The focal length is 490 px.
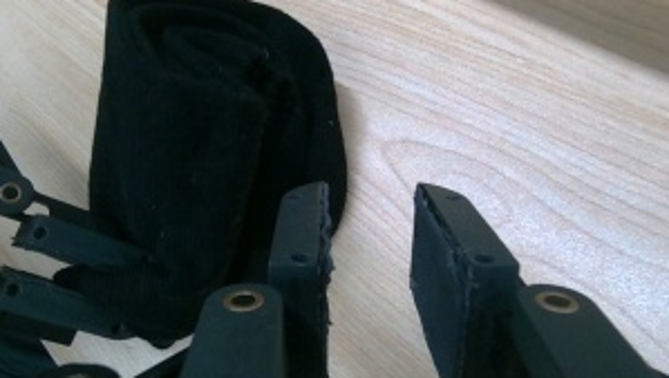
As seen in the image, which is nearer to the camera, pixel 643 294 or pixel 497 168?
pixel 643 294

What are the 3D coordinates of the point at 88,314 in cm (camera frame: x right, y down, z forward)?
(-6.2, 3.2, 12.1)

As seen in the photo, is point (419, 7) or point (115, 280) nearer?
point (115, 280)

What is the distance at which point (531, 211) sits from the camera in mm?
135

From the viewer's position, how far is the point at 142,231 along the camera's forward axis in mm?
125

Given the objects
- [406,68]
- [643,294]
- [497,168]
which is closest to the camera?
[643,294]

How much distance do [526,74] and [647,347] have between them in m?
0.081

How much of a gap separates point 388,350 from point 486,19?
10.9 centimetres

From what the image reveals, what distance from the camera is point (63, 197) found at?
7.75 inches

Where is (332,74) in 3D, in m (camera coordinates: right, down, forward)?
(-0.001, -0.038, 0.161)

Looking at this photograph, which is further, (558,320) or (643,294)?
(643,294)

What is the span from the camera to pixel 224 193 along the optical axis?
0.398ft

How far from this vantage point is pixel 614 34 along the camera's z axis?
0.143 m

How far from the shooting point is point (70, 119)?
21.2cm

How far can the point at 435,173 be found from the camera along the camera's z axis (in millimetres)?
149

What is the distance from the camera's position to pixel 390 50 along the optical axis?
16.8 centimetres

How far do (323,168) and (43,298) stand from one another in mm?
82

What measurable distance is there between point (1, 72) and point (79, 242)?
0.573 feet

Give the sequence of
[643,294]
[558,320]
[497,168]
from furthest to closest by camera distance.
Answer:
[497,168]
[643,294]
[558,320]

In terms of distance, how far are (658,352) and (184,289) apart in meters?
0.117

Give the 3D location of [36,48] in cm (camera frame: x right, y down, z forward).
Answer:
(-14.9, -7.1, 24.0)

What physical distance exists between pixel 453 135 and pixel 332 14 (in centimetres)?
6.9

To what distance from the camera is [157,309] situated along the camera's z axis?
0.125 metres
